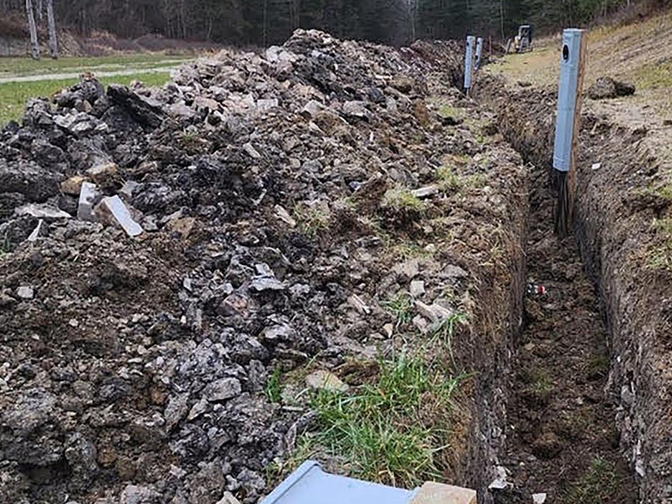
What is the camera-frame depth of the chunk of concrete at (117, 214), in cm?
355.3
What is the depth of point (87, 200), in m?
3.682
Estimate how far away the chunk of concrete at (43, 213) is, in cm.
352.9
